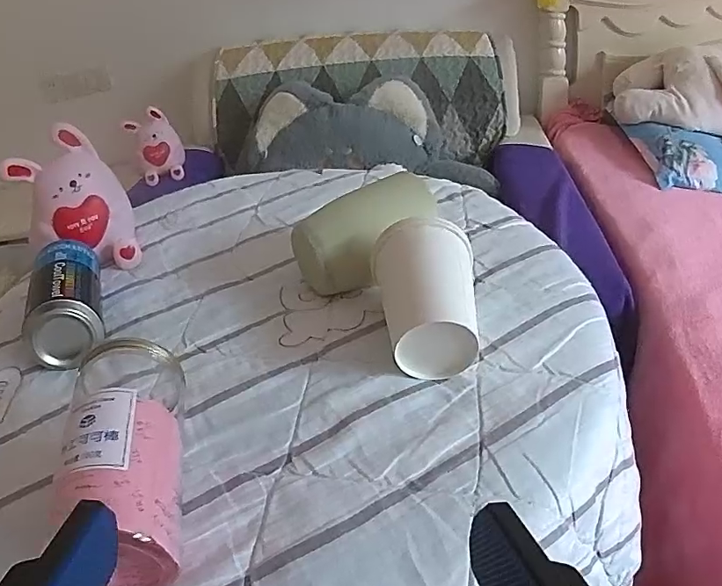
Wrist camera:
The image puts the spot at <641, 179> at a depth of 37.9in.
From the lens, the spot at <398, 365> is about 13.8in away.
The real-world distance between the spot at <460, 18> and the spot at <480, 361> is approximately 45.2in.
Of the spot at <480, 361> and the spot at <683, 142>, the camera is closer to the spot at <480, 361>.
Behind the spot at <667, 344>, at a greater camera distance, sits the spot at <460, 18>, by 24.0in.
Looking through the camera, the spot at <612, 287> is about 27.4in away.
